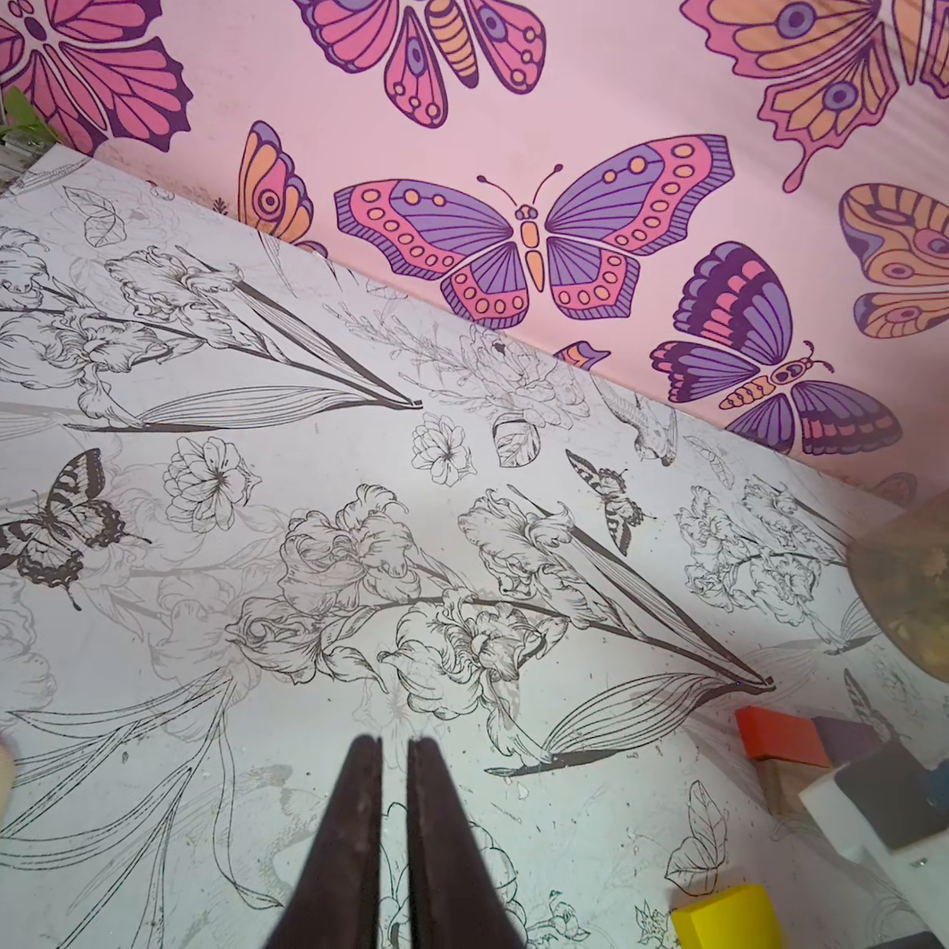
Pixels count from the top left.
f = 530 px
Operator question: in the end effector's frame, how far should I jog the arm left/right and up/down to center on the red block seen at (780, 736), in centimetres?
26.6 right and 23.7 down
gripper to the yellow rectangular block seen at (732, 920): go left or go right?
right
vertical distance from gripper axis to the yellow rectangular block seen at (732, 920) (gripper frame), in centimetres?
24.5 down
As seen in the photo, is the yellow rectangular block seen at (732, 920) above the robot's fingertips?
No
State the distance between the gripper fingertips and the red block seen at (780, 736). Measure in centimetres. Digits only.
40.3
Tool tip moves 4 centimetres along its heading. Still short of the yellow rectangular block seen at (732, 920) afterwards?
Yes
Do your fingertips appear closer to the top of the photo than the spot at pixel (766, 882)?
Yes
